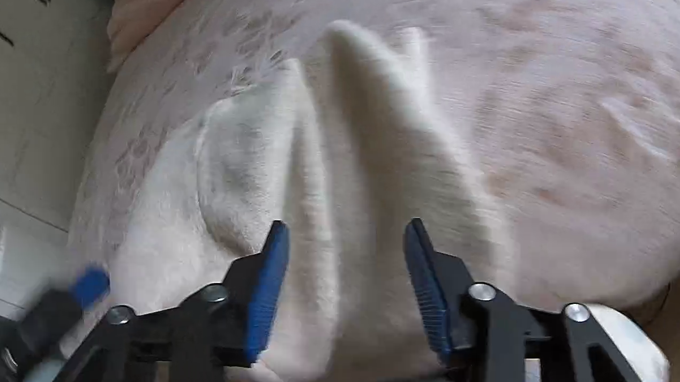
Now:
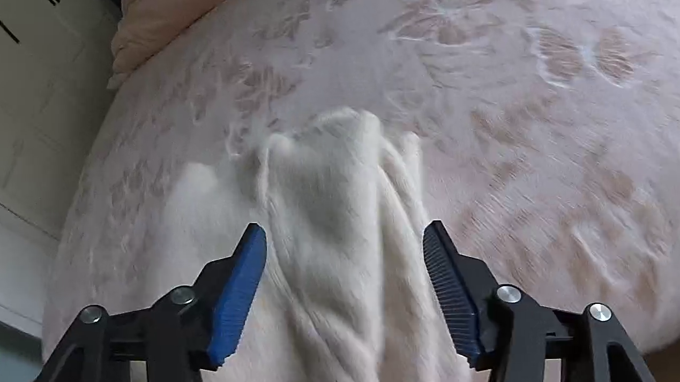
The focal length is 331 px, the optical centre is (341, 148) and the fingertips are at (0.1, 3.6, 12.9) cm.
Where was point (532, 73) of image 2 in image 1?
out of view
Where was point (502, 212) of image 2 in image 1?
[524, 91]
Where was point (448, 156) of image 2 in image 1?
[459, 49]
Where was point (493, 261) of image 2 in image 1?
[524, 141]
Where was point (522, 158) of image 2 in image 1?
[535, 42]
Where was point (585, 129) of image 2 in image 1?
[593, 13]
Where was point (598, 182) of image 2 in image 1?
[616, 57]
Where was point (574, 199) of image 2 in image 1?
[595, 74]
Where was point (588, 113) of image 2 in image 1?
[593, 0]
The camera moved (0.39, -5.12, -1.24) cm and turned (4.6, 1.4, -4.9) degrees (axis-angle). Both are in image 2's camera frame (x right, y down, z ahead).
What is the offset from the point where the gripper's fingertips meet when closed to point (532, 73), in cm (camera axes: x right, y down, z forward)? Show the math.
Match in image 1: out of view, so can't triangulate
Depth ≈ 23.6 cm
Right of the camera ≈ 15.9 cm
Down from the camera ≈ -6.3 cm
Offset = (right, down, depth) - fingertips = (15.9, -6.3, 23.6) - (0.1, 3.6, 12.9) = (15.8, -9.9, 10.7) cm
Between the fingers? no
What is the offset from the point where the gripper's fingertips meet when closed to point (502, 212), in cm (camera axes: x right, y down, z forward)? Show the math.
Match in image 1: (524, 91)
Lens distortion: too large to triangulate
Depth ≈ 19.1 cm
Right of the camera ≈ 10.3 cm
Down from the camera ≈ 4.1 cm
Offset = (right, down, depth) - fingertips = (10.3, 4.1, 19.1) - (0.1, 3.6, 12.9) = (10.2, 0.5, 6.2) cm
Between the fingers? no
